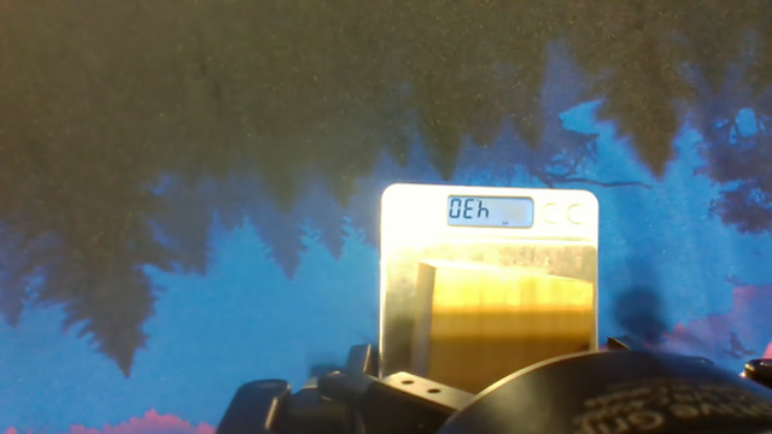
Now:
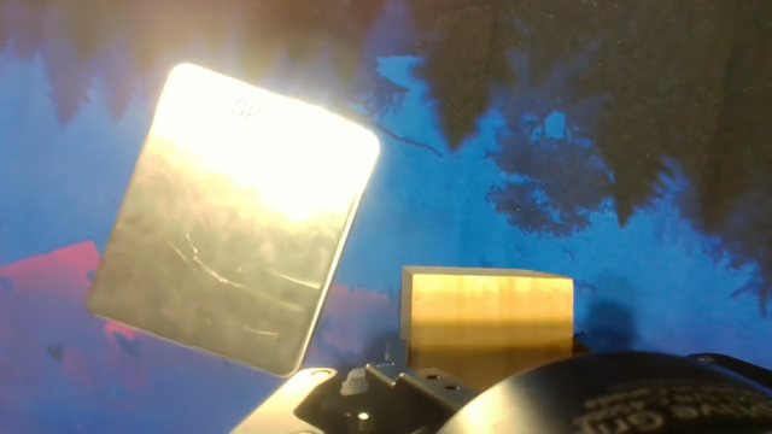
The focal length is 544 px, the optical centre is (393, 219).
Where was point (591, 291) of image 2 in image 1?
out of view
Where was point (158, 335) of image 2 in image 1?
out of view
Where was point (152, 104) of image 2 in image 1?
[364, 231]
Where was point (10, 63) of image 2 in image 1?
[218, 237]
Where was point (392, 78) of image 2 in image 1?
[579, 129]
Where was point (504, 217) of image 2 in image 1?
[733, 227]
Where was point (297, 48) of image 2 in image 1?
[480, 131]
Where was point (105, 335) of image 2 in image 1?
out of view
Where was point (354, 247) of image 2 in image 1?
[600, 306]
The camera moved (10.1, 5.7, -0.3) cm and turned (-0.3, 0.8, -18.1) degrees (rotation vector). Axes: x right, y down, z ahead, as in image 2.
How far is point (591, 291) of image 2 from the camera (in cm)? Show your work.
Match in image 1: out of view, so can't triangulate
Estimated depth ≈ 28.8 cm
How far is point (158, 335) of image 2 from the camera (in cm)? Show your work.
Match in image 1: out of view, so can't triangulate
Estimated depth ≈ 26.1 cm
